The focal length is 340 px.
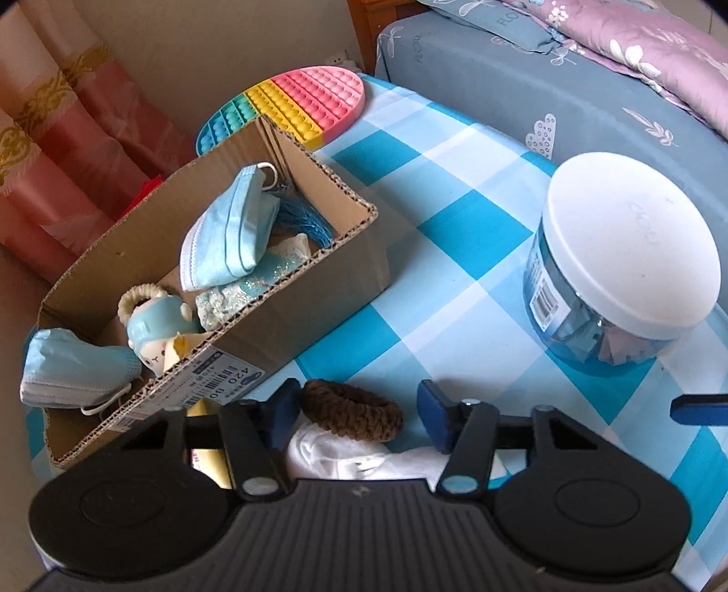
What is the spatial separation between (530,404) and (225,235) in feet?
0.61

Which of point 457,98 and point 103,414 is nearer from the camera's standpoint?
point 103,414

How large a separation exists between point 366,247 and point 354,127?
196mm

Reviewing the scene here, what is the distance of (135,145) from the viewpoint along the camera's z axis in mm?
468

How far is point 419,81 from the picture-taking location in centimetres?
73.4

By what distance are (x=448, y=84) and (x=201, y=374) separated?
809mm

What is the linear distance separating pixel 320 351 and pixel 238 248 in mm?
73

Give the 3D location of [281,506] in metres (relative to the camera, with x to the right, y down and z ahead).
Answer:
(-0.015, 0.038, 0.055)

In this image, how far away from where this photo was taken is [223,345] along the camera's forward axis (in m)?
0.14

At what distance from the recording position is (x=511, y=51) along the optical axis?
0.53 meters

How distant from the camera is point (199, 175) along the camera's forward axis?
0.668 feet

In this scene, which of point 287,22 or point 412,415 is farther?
point 287,22

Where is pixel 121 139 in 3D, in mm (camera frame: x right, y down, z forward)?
(-427, -298, 442)

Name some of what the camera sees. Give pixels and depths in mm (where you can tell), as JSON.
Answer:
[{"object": "small plush doll", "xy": [150, 332], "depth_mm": 167}, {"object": "white-lidded clear jar", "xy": [628, 246]}, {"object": "brown knitted hair tie", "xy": [353, 411]}, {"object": "rainbow pop-it mat", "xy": [291, 104], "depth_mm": 317}, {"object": "bunched white cloth", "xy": [346, 460], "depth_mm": 130}, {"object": "cardboard box", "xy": [291, 300], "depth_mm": 149}]

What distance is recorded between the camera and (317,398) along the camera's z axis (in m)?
0.14

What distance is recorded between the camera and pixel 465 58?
0.56 meters

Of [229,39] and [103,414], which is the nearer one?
[103,414]

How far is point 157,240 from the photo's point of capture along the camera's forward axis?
21.6cm
